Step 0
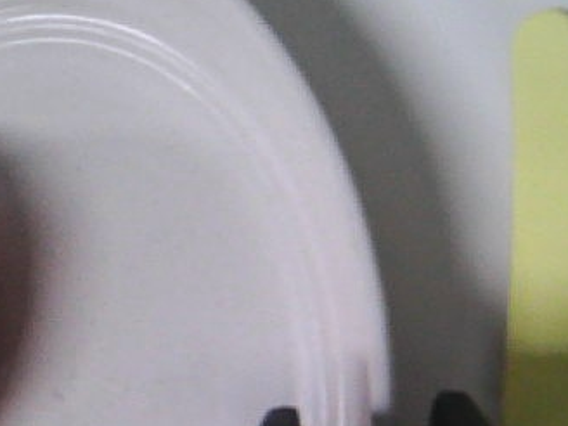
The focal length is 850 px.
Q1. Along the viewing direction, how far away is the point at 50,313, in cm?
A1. about 18.0 centimetres

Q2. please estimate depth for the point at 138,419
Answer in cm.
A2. about 16.7 centimetres

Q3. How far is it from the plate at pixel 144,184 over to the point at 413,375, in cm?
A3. about 6.8 centimetres

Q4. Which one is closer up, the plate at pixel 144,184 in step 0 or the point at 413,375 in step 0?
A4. the point at 413,375 in step 0

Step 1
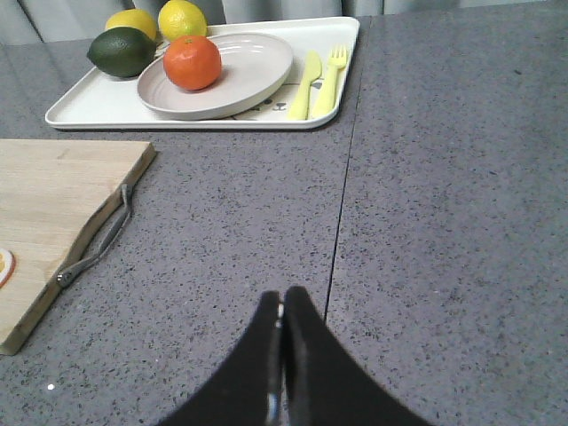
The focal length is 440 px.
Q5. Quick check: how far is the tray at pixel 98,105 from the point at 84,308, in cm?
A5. about 33.0 centimetres

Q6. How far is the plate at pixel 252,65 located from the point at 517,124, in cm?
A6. about 33.6 centimetres

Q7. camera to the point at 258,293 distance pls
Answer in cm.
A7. about 32.5 centimetres

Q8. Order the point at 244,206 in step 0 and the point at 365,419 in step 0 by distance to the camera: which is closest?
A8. the point at 365,419 in step 0

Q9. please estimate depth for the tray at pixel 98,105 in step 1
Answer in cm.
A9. about 58.0 centimetres

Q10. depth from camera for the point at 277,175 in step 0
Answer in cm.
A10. about 15.7 centimetres

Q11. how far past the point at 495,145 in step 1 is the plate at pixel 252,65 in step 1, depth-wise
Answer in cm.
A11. about 19.2 centimetres

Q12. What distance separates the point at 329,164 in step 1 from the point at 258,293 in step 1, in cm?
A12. about 15.5 centimetres

